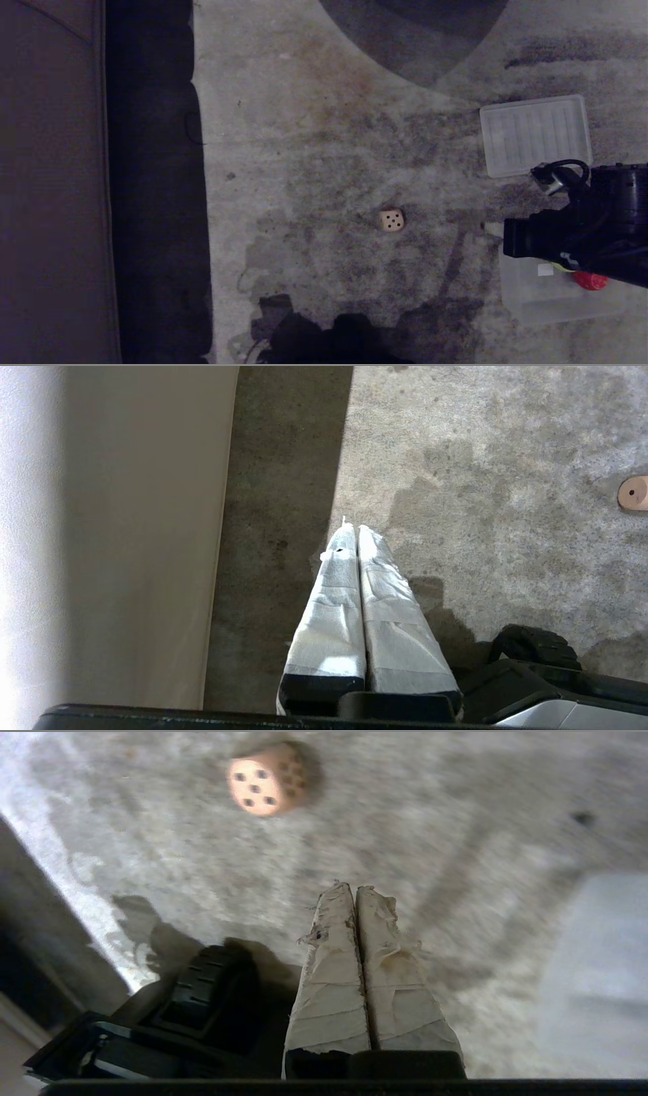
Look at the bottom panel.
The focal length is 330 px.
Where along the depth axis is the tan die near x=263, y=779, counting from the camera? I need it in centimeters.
26.6

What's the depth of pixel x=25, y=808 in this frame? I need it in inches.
18.3

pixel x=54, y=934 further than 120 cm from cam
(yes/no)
no

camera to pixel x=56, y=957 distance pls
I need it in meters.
0.777

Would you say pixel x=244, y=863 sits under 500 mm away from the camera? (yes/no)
yes

